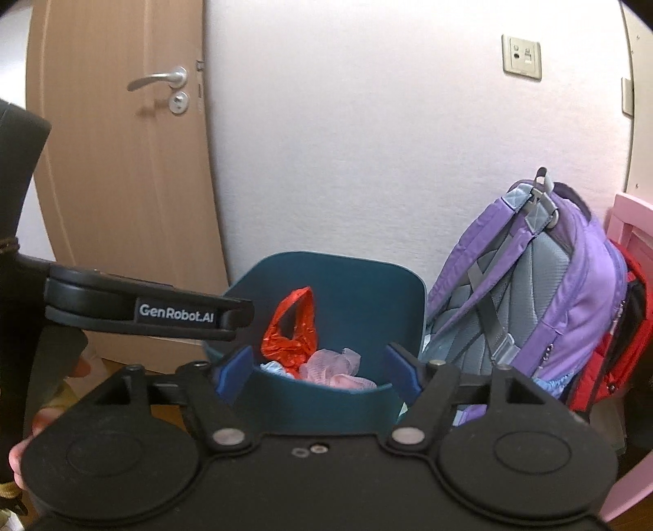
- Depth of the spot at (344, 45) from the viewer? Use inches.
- 19.2 inches from the camera.
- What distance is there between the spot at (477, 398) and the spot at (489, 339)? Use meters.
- Looks like 0.367 meters.
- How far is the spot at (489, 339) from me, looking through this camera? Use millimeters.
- I'd estimate 389 millimeters.
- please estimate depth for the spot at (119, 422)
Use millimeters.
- The depth is 53 millimeters.
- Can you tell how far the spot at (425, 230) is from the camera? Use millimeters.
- I'd say 630 millimeters.
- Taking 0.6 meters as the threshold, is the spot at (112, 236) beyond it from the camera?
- Yes
